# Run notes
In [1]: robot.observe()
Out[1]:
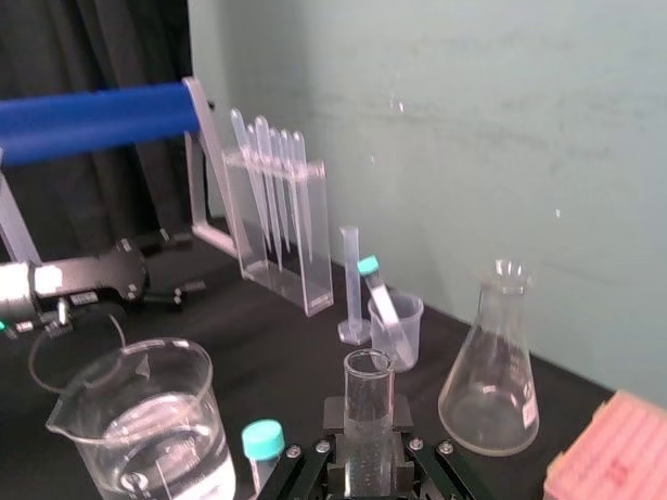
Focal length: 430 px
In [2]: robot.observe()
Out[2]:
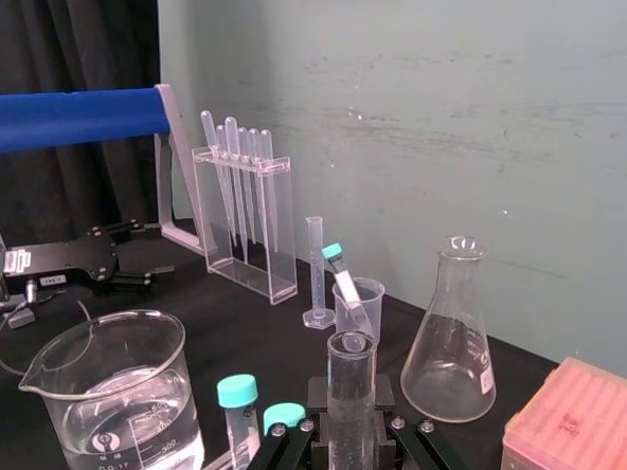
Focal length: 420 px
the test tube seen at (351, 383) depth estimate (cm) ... 14.4
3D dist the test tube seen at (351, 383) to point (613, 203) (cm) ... 58.8
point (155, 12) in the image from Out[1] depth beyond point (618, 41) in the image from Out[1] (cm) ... 35.0
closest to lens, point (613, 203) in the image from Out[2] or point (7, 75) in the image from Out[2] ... point (613, 203) in the image from Out[2]
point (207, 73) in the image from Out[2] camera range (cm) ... 123.6
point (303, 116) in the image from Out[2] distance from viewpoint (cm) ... 97.9
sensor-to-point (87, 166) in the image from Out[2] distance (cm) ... 101.9
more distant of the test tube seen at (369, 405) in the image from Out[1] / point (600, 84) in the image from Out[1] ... point (600, 84) in the image from Out[1]
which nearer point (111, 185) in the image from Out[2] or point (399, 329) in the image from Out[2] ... point (399, 329) in the image from Out[2]
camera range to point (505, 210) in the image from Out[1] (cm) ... 71.2
